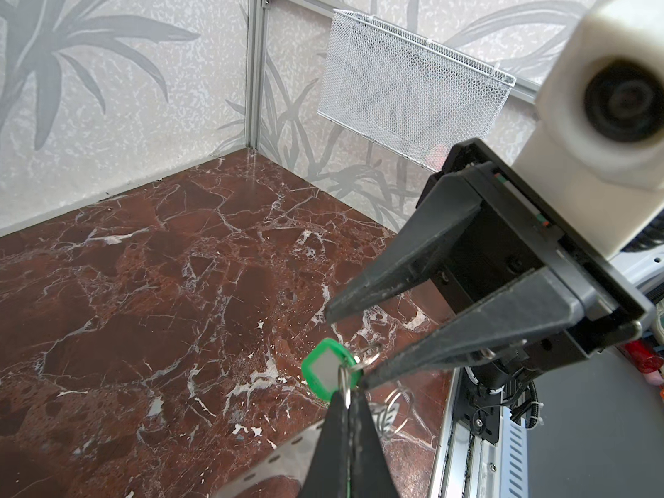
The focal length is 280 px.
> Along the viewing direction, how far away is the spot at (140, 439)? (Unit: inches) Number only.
12.9
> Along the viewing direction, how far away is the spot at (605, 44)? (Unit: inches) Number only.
2.3
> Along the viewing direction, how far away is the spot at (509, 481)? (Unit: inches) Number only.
14.7
